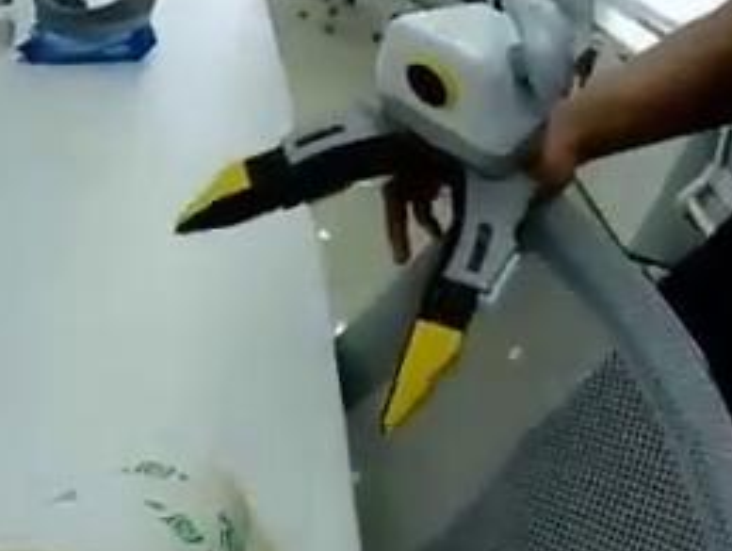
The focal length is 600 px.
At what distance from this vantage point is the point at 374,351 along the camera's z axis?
0.395 m

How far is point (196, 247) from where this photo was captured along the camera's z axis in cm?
44.4

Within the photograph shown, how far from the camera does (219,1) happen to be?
3.367 ft

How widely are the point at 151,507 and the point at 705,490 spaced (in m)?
0.225

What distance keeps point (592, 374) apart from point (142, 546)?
24.3 centimetres

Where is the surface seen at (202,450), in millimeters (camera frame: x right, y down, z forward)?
(-89, 96, 309)

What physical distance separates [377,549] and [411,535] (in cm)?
2.2

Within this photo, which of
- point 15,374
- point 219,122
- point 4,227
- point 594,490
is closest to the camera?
point 594,490

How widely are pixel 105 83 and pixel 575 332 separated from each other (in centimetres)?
58.9

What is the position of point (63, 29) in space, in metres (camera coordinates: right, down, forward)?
(-0.356, -0.329, 0.644)

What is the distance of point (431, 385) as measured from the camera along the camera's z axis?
258mm

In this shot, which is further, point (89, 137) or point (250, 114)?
point (250, 114)

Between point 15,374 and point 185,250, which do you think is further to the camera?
point 185,250

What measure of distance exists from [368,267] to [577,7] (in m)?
1.953

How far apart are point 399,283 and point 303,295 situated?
0.262 feet

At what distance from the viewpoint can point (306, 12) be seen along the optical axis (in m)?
4.050

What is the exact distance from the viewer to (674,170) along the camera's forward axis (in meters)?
2.071

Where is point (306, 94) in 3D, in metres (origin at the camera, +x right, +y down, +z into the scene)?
(-0.254, -0.882, 2.819)

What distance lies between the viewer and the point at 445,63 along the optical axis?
25.1 cm

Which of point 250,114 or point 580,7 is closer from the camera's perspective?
point 250,114

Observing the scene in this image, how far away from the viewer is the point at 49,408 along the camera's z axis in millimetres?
298

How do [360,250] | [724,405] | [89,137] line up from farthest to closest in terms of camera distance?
[360,250] > [89,137] > [724,405]

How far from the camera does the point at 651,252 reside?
7.647 feet
